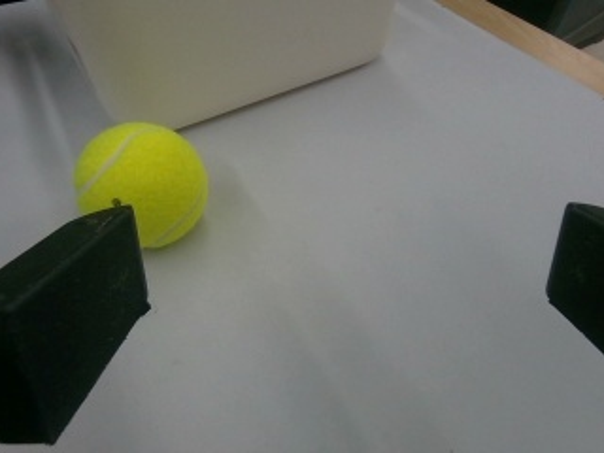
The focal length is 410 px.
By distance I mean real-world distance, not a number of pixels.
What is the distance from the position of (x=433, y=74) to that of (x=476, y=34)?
0.097m

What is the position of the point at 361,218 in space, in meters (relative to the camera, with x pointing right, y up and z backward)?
(0.038, 0.005, -0.257)

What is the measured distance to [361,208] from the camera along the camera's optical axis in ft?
0.859

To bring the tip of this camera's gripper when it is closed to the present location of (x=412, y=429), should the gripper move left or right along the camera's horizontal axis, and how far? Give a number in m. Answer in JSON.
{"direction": "right", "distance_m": 0.036}

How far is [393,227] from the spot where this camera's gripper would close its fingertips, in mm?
148

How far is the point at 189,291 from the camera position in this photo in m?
0.224

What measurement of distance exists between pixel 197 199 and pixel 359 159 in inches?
4.89

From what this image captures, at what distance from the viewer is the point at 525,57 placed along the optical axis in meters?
0.383

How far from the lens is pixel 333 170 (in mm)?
283

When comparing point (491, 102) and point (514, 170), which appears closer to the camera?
point (514, 170)

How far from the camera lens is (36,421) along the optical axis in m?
0.062

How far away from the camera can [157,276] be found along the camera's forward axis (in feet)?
0.753

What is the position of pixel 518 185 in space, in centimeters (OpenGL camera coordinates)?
(14.9, 2.8, -27.7)

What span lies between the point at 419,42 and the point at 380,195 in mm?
213

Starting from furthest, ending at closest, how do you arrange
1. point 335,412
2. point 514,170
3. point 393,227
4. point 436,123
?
1. point 436,123
2. point 514,170
3. point 393,227
4. point 335,412

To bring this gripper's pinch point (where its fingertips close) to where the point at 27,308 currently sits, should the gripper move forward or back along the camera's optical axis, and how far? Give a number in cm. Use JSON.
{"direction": "back", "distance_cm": 5.3}

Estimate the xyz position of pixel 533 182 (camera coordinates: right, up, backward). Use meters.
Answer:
(0.161, 0.031, -0.279)

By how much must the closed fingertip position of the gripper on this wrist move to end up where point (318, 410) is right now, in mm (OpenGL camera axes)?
(-5, -77, -74)

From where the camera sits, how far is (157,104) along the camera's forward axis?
27.7cm

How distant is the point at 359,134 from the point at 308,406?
0.197 metres

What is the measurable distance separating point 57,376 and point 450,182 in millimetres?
260

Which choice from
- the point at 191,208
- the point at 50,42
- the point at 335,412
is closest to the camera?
the point at 335,412

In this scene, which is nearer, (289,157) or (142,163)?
(142,163)

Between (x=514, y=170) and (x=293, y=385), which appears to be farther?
(x=514, y=170)

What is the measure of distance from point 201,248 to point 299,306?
69mm

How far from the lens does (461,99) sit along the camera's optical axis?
33.8 centimetres

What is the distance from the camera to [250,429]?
18.1cm
